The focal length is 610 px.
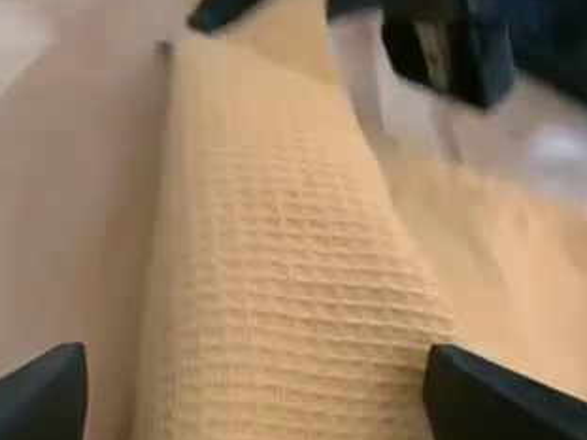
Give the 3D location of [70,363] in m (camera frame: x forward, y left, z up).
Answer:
(0.089, 0.034, -0.022)

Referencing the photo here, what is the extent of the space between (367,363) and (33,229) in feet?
0.27

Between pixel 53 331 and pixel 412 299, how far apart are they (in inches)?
2.86

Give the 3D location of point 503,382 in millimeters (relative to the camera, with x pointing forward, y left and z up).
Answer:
(92, -30, -23)

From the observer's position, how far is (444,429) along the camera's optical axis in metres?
0.10

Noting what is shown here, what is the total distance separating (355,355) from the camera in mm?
109

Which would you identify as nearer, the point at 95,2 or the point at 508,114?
the point at 95,2

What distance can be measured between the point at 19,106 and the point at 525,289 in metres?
0.18

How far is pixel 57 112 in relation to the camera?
0.563 feet

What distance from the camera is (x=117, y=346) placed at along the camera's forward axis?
12.8 cm

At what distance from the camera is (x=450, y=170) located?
28.1 centimetres

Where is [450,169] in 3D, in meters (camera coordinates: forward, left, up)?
(0.281, -0.066, 0.021)

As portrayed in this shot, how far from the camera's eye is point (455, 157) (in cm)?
30.8

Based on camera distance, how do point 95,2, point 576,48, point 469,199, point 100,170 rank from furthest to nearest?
1. point 576,48
2. point 469,199
3. point 95,2
4. point 100,170

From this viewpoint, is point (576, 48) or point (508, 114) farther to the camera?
point (576, 48)

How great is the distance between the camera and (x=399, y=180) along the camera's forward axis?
249 millimetres

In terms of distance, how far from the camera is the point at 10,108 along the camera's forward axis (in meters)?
0.16

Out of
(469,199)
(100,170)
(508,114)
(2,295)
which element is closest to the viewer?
(2,295)

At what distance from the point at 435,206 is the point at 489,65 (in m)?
0.06

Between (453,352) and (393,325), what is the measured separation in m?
0.01

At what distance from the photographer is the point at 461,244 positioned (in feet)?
0.77

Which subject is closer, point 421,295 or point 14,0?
point 421,295

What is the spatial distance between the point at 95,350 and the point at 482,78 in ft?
0.64
